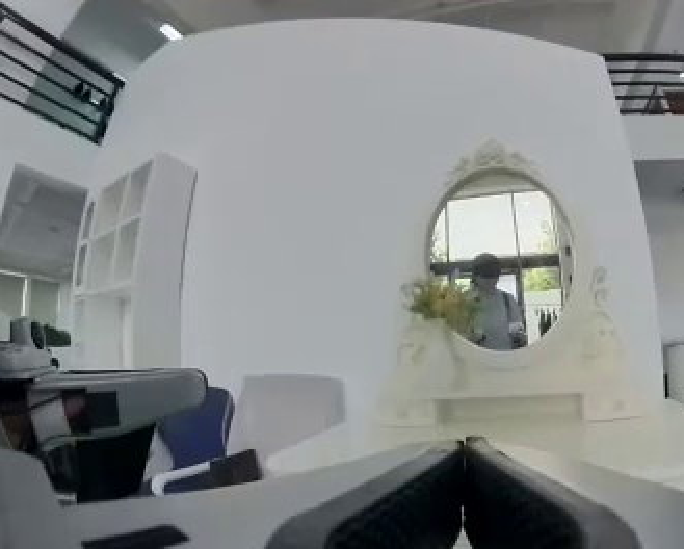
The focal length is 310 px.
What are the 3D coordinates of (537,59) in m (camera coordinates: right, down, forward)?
(0.639, -0.814, 0.870)

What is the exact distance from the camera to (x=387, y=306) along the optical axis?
987 mm

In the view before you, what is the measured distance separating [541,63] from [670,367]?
3318 millimetres

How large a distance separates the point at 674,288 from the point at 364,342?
3711 millimetres

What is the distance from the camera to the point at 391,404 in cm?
78.4

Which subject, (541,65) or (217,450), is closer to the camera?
(541,65)

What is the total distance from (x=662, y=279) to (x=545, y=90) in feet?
10.65

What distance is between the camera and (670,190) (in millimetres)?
2192

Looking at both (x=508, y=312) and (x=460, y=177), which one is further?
(x=460, y=177)

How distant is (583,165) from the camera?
72.6 centimetres

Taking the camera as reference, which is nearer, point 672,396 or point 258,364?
point 258,364

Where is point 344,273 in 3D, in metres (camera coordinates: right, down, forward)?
(0.006, -0.003, 1.091)

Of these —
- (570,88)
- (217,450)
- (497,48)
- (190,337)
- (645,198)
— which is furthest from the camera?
(645,198)

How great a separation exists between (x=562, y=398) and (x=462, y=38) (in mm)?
1347

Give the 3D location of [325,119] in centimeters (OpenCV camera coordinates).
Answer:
(-9.4, -62.7, 127.1)

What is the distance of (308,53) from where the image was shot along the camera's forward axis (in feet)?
4.75

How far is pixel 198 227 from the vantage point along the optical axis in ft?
5.21

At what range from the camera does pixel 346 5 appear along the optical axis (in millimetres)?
4210

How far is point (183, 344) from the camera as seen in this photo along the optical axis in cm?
152.4

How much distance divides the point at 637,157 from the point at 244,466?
3151 mm

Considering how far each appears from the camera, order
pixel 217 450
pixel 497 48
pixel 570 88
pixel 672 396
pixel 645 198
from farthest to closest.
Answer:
1. pixel 645 198
2. pixel 672 396
3. pixel 217 450
4. pixel 497 48
5. pixel 570 88

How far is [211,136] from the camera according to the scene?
170.2 cm

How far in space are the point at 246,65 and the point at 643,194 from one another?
12.784 feet
